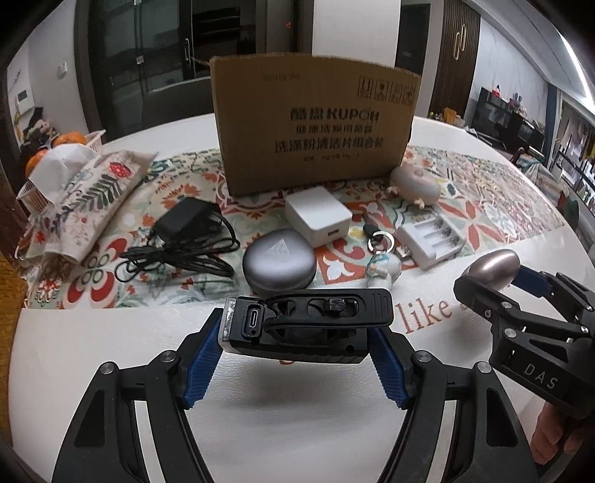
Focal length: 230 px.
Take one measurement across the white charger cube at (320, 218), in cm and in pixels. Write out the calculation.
True size ≈ 6.0 cm
Edge pixels: (295, 192), (340, 238)
Size in the image = √((340 - 295)² + (238 - 192)²) = 64 px
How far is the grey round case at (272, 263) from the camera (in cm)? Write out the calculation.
True size ≈ 5.2 cm
Edge pixels: (243, 271), (314, 253)
Size in the image = √((314 - 243)² + (271 - 253)²) = 73 px
Distance = focal length × true size / size in the image = 230 × 5.2 / 73 = 16.4 cm
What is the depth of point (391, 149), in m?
0.25
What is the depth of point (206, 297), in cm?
16.3
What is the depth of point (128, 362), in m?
0.12
